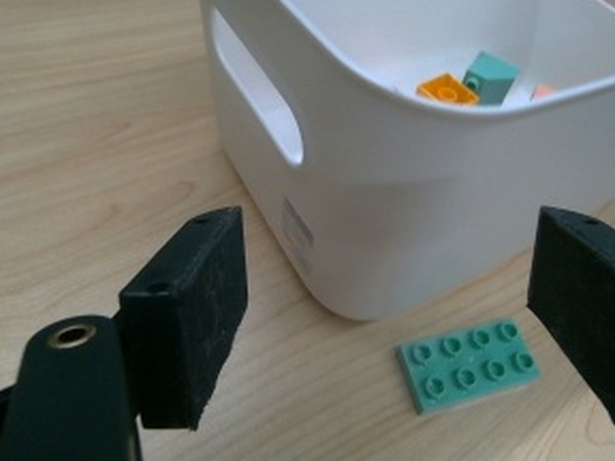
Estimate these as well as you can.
Give me the width of the teal brick at (475, 361), please. Answer in meters. Something like 0.030 m.
